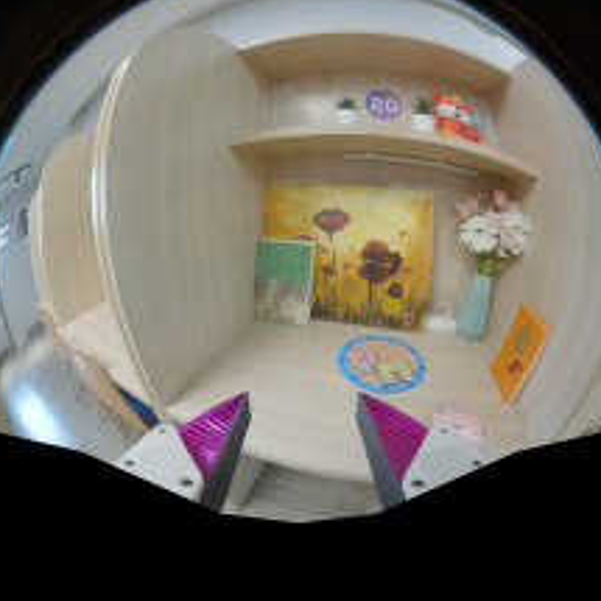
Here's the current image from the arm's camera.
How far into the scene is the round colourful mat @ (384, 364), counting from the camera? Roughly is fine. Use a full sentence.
The round colourful mat @ (384, 364) has a depth from the camera of 53 cm.

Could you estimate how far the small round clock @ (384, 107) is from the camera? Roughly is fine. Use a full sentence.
From where the picture was taken, the small round clock @ (384, 107) is about 52 cm away.

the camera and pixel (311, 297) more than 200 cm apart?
No.

